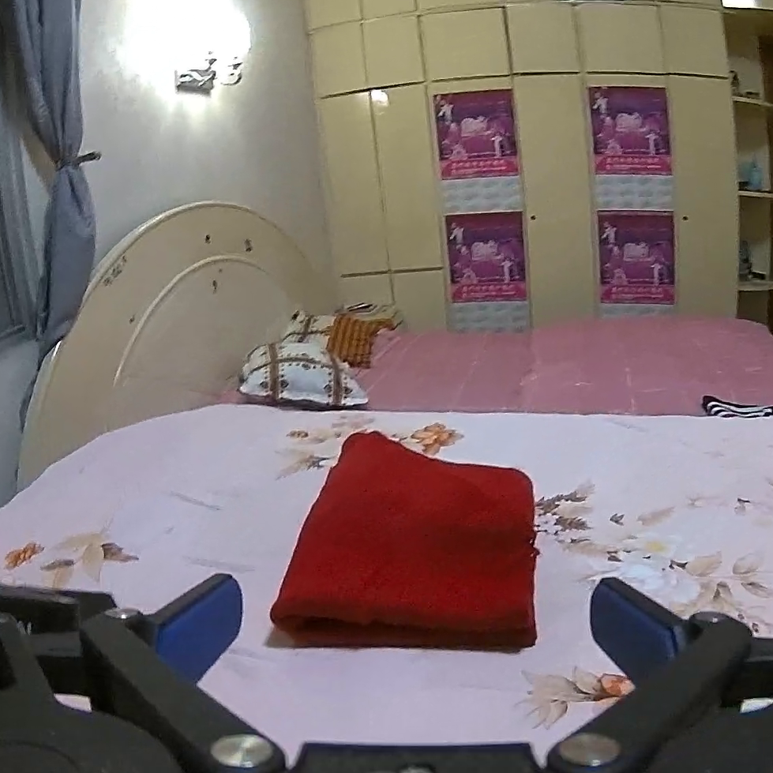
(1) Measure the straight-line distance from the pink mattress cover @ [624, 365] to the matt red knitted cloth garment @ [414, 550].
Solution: 54.3 inches
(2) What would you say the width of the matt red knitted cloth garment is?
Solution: 8.2 inches
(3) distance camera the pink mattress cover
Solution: 66.3 inches
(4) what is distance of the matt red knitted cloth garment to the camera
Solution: 19.5 inches
